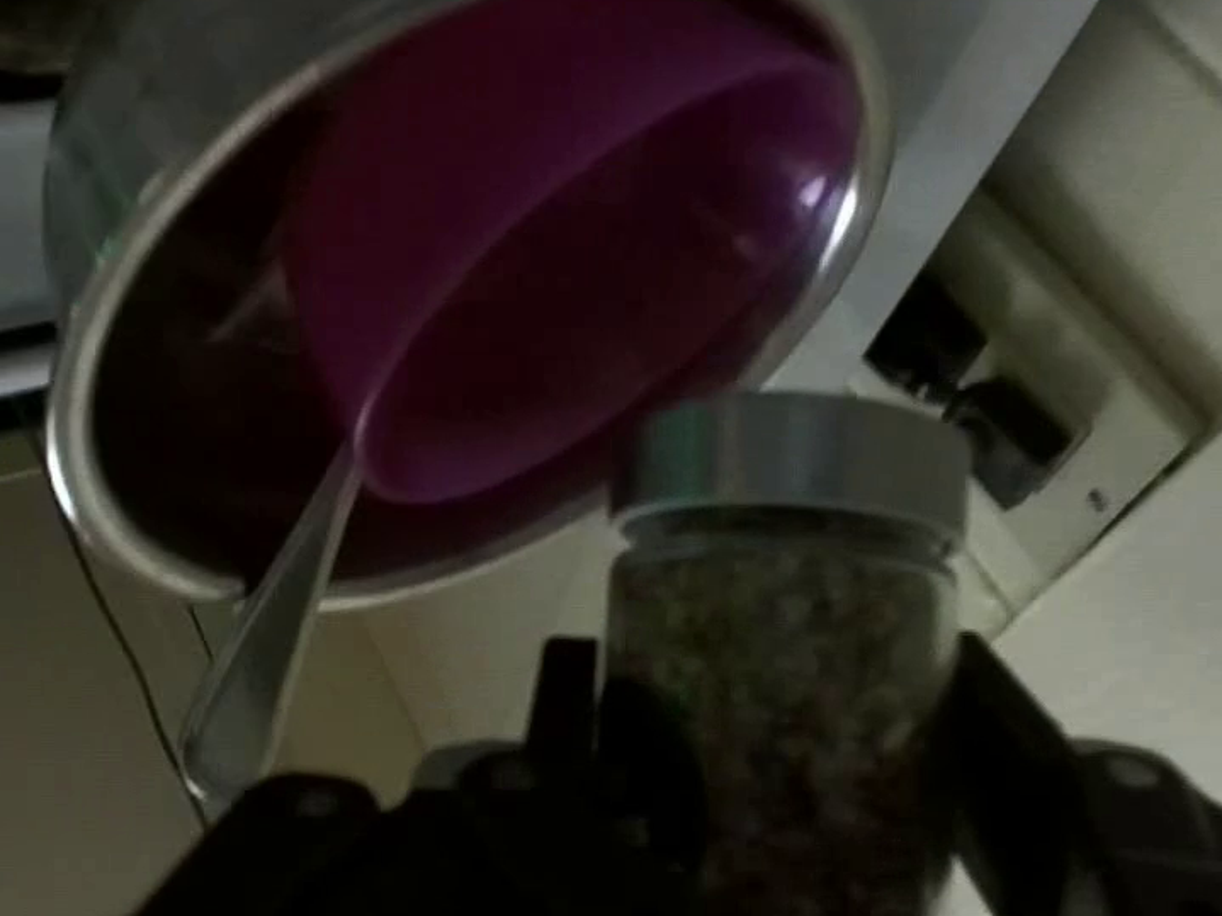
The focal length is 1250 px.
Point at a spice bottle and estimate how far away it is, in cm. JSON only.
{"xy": [792, 493], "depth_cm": 14.1}
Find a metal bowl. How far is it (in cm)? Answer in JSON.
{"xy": [233, 29], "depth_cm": 18.3}
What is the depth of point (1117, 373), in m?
0.371
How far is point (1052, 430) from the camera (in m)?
0.390
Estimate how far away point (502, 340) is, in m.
0.279
